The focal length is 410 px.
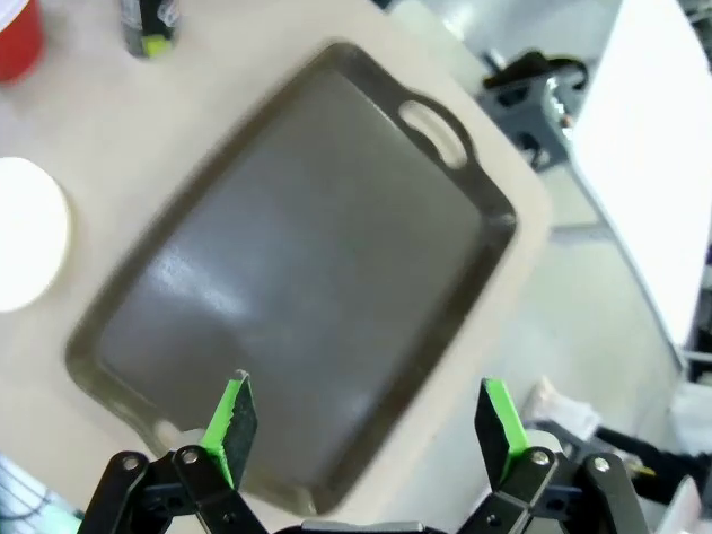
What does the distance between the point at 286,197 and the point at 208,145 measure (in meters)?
0.08

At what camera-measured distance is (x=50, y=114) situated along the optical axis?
27.1 cm

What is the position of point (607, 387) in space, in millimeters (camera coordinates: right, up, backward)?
(1368, -651, -1870)

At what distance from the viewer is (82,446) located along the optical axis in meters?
0.28

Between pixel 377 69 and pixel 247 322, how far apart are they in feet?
0.86

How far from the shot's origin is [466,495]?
1.55m

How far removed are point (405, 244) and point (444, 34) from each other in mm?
1494

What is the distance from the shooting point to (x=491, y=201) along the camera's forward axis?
43.1 centimetres

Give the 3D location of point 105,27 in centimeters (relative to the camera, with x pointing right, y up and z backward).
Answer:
(-23.5, 22.5, -28.6)

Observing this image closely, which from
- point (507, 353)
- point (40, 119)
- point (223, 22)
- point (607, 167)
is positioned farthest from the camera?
point (507, 353)

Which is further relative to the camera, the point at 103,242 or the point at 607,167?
the point at 607,167

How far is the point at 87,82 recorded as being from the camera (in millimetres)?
283

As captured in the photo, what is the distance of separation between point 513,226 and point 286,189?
0.835 ft

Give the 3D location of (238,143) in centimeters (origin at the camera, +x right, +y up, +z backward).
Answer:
(-9.9, 10.4, -32.6)

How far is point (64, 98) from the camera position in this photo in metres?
0.28

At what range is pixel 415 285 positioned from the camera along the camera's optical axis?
1.315ft

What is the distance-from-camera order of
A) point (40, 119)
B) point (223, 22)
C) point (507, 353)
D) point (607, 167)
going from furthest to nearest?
1. point (507, 353)
2. point (607, 167)
3. point (223, 22)
4. point (40, 119)

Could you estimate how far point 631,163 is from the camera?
454mm

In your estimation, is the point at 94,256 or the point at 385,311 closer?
the point at 94,256

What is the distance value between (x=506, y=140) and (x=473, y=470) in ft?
5.05

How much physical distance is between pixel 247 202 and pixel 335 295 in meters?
0.11

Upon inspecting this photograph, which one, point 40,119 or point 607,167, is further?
point 607,167

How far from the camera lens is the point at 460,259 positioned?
42.4 centimetres
